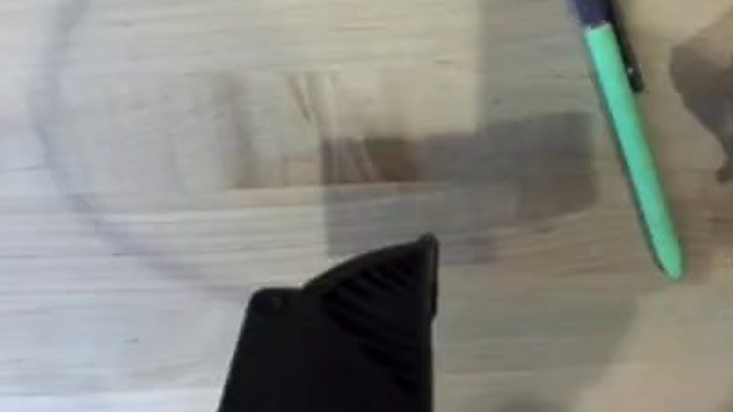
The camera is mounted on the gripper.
how far is it the point at (340,210) to the point at (124,349)
[A] 6 centimetres
[B] 4 centimetres
[C] 11 centimetres
C
Camera-to-point at (710,403) range?
[A] 109 centimetres
[B] 46 centimetres
[C] 71 centimetres
[D] 30 centimetres
D
Tell me how far into the scene the point at (385,51) sits, measured from the camera.
[A] 26 centimetres
[B] 37 centimetres
A
Is the point at (340,210) less than 60 centimetres out from the lens?
[A] Yes
[B] No
A
What is the Euclidean distance between the point at (79,298) and the point at (292,210)?
[A] 38 centimetres
[B] 24 centimetres
[C] 15 centimetres
[D] 10 centimetres
D
What is the true 3D distance from the point at (157,61) to the point at (385,51)?
[A] 9 centimetres
[B] 5 centimetres
A
Could you estimate how far the point at (157,61) is from the camera?
[A] 38 centimetres
[B] 18 centimetres
[C] 27 centimetres
C
Under 16 centimetres from the camera, the point at (79,298)?
[A] Yes
[B] No
B
